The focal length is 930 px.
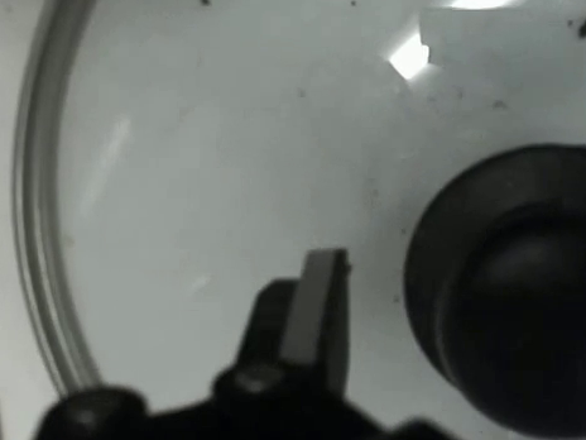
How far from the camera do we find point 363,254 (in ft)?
0.755

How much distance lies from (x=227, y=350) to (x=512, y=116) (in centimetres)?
9.5

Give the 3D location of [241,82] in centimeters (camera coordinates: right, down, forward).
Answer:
(-1.2, -3.3, 22.3)

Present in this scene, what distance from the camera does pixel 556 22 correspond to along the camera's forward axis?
0.667ft

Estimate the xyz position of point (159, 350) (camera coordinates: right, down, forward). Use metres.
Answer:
(-0.034, 0.034, 0.250)

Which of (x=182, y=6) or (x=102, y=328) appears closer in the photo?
(x=182, y=6)

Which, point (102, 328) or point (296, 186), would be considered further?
point (102, 328)

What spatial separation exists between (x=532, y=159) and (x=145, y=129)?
0.094 metres

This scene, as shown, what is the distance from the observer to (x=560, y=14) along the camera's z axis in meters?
0.203

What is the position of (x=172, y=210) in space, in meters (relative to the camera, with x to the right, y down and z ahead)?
(-0.029, -0.003, 0.237)

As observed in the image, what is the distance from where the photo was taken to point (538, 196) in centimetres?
19.7

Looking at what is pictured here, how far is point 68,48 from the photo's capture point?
0.228 m

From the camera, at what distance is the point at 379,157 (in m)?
0.222

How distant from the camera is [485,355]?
0.598 ft

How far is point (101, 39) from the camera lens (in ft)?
0.743

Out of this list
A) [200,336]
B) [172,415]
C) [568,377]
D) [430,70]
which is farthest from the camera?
[200,336]

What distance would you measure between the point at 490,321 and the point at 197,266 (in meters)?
0.087

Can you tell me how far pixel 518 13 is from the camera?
8.05 inches

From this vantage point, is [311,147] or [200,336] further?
[200,336]

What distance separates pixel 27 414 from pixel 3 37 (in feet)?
0.330

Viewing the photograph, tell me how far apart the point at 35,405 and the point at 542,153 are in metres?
0.150

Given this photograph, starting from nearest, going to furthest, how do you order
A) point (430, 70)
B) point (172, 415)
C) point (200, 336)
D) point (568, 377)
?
1. point (172, 415)
2. point (568, 377)
3. point (430, 70)
4. point (200, 336)

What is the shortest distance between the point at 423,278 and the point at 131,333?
8.2cm
